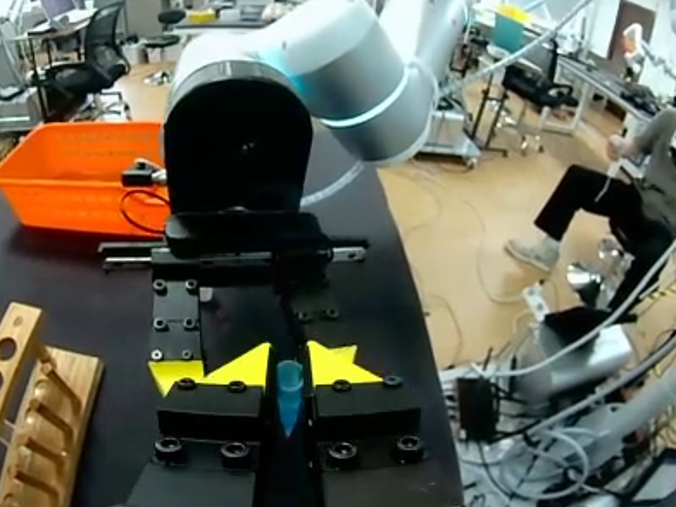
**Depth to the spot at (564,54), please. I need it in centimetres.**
296.6 centimetres.

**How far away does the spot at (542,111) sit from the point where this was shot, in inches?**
129.8 inches.

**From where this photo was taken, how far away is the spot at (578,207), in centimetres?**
139.2 centimetres.

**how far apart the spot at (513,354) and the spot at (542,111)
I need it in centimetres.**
334.8 centimetres.

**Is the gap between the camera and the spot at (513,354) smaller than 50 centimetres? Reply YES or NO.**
NO.

